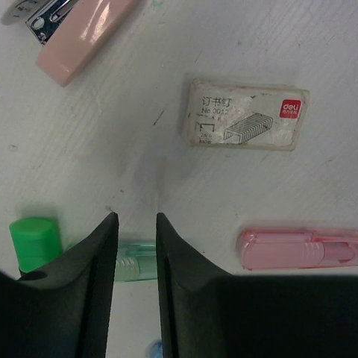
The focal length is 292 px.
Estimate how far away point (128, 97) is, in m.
0.15
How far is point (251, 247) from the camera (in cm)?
17.5
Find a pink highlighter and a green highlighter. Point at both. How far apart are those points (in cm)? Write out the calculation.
Pink highlighter: at (309, 248), depth ≈ 17.5 cm
Green highlighter: at (130, 260), depth ≈ 18.1 cm
Offset across the image ≈ 10.9 cm
Depth offset = 18.1 - 17.5 = 0.6 cm
Distance = √(offset across the image² + depth offset²) = √(10.9² + 0.6²) = 10.9 cm
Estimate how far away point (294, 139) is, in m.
0.14
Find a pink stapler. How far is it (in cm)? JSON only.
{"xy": [82, 34], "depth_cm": 11.7}
